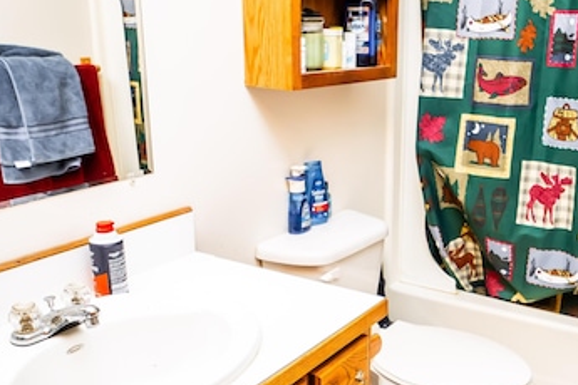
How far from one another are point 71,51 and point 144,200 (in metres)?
0.35

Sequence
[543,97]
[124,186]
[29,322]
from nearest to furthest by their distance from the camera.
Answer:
[29,322]
[124,186]
[543,97]

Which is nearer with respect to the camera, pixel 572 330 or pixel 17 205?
pixel 17 205

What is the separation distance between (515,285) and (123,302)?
4.45ft

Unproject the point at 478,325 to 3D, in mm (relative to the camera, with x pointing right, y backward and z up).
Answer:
(661, -2342, -465)

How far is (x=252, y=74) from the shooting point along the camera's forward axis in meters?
1.73

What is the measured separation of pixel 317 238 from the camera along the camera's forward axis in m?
1.88

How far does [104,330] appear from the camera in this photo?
1.28 m

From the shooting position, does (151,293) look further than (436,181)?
No

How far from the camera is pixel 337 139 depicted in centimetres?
211

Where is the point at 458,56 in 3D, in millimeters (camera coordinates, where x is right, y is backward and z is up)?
(533, -2169, 429)

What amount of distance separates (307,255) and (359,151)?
583 millimetres

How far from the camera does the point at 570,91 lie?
1994mm

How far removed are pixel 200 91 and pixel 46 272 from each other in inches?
21.0

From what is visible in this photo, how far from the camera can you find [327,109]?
80.3 inches

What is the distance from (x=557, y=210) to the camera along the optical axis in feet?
6.79

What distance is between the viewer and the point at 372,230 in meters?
1.95

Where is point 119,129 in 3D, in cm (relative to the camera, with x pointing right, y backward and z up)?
(-34, -149, 13)

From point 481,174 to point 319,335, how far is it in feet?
3.84

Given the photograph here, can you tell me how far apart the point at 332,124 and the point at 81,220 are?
87 cm

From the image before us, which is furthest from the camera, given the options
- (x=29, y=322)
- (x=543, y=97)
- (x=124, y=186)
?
(x=543, y=97)

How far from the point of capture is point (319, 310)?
1315 mm

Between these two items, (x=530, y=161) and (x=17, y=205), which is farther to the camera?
(x=530, y=161)
